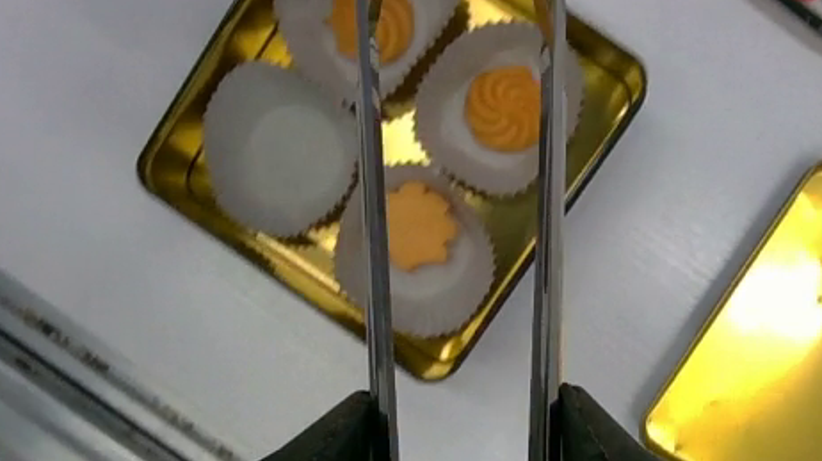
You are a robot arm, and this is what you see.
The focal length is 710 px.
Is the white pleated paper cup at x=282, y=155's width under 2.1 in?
no

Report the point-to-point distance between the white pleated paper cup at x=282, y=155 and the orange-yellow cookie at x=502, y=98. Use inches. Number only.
4.4

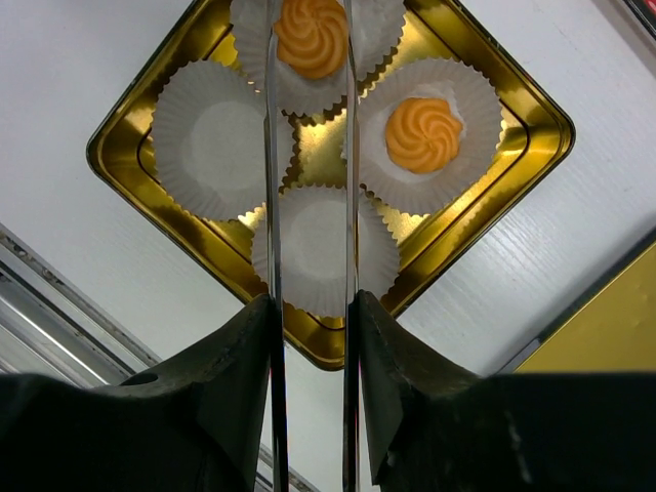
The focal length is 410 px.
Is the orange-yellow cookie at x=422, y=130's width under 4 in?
yes

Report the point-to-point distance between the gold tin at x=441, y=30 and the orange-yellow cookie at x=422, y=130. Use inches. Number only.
2.0

